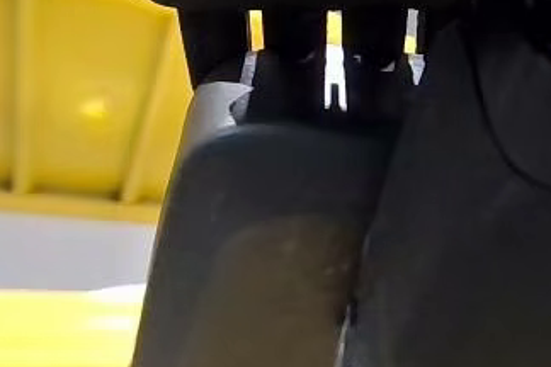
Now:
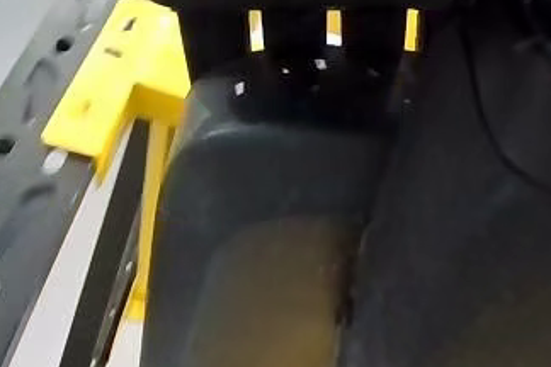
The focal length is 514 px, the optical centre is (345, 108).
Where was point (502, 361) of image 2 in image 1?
on the gripper
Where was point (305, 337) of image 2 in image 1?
moved
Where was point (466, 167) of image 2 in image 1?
on the gripper
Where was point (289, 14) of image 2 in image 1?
on the gripper
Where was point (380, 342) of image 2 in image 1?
on the gripper
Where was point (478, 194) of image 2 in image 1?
on the gripper
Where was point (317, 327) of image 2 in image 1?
moved
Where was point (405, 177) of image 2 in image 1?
on the gripper
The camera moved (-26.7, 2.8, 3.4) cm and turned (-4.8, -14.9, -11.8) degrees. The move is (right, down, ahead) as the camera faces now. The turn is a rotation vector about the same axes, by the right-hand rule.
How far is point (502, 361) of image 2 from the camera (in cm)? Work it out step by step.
Same point in image 1: it moves with the camera, so can't triangulate
Depth by eye ≈ 7.1 cm
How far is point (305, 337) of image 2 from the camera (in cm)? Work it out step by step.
Same point in image 1: it moved, so can't triangulate
Depth by eye ≈ 9.1 cm
